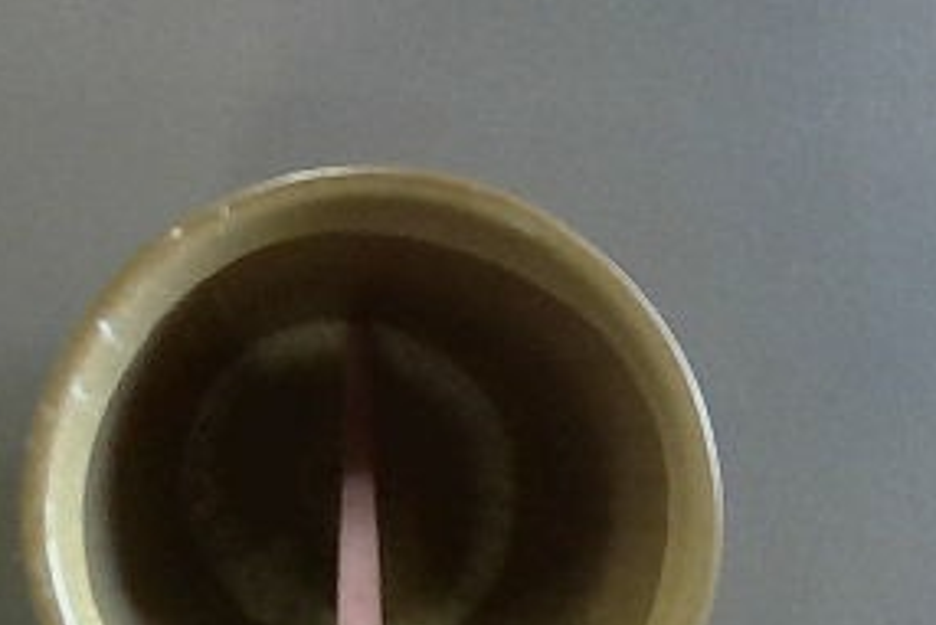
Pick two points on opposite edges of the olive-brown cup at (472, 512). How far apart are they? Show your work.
Physical size ≈ 8.4 cm
Edge pixels: (24, 512), (721, 512)
Size in the image = 721 − 24 = 697 px
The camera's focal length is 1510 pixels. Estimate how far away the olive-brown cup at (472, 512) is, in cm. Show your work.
Depth = focal length × physical size / size in the image = 1510 × 8.4 / 697 = 18.2 cm
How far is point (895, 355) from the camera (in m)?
0.314
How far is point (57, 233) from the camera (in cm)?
30.5
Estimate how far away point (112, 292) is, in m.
0.181
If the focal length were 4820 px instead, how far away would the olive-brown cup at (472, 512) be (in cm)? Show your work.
Depth = focal length × physical size / size in the image = 4820 × 8.4 / 697 = 58.1 cm
